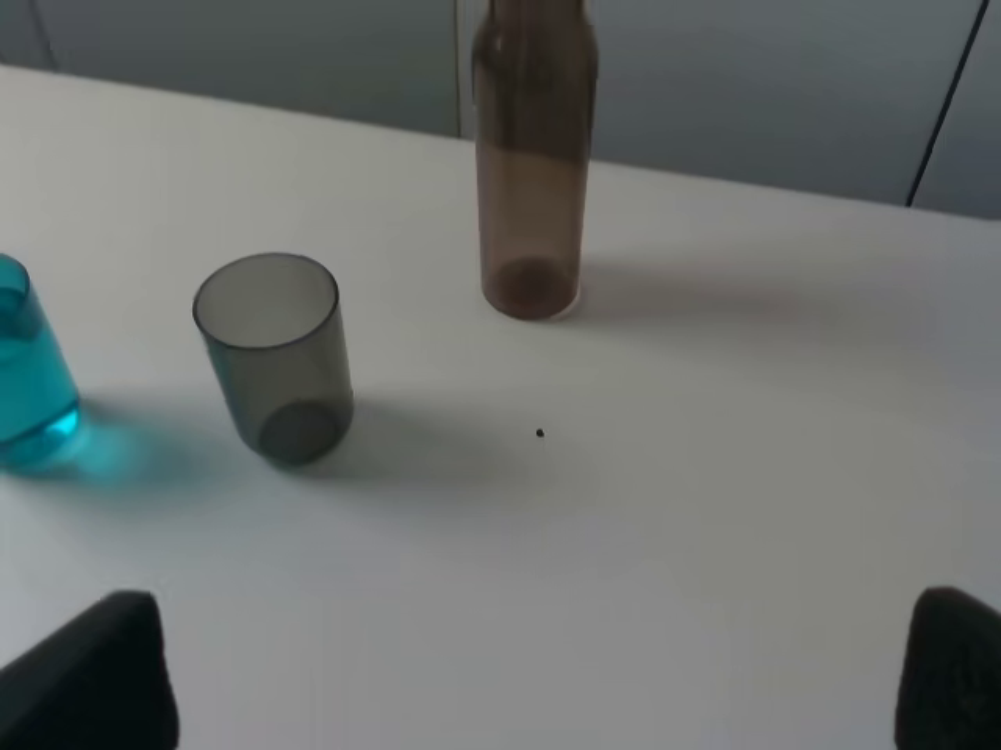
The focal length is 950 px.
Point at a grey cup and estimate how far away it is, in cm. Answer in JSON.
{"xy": [277, 357], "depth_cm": 39.6}
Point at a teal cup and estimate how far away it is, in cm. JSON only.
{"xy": [27, 377], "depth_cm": 42.3}
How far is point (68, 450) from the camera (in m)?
0.45
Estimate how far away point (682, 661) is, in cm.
38.1
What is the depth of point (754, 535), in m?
0.43
